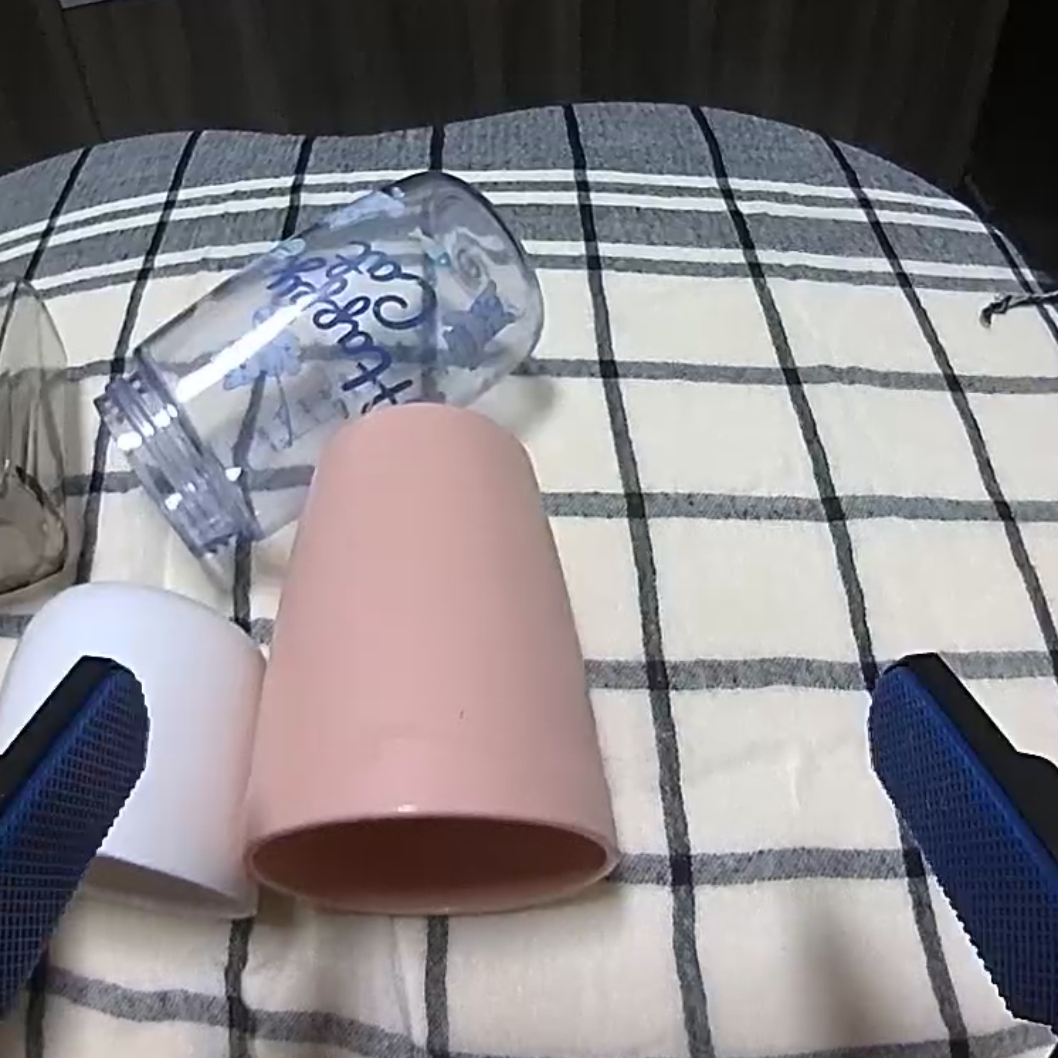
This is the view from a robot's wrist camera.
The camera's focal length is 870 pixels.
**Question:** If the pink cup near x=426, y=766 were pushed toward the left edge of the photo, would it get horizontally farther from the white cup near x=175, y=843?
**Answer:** No

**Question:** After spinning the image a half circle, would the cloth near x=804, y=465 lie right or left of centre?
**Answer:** Left

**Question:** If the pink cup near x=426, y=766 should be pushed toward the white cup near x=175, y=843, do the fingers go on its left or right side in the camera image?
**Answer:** Right

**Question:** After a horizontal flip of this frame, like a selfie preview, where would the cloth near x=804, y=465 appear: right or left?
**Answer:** Left

